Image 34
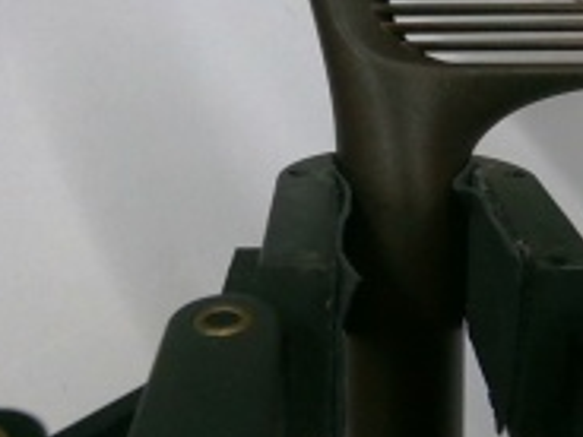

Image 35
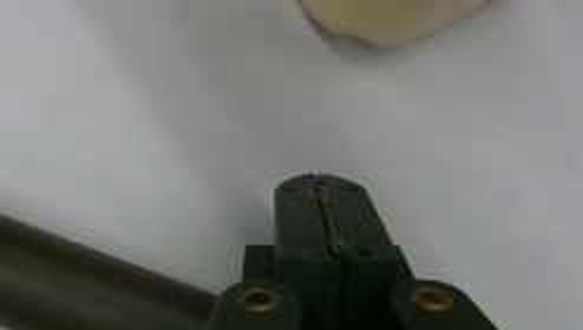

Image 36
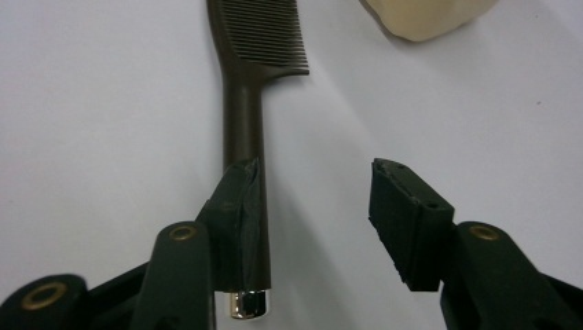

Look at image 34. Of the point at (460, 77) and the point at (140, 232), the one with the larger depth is the point at (140, 232).
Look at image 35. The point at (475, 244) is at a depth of 0.127 m.
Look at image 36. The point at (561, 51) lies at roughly 0.200 m from the camera.
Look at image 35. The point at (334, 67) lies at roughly 0.134 m from the camera.
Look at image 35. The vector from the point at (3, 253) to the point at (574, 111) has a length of 0.147 m.
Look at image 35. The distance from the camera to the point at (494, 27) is 0.152 m.
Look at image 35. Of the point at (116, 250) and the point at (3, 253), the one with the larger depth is the point at (116, 250).
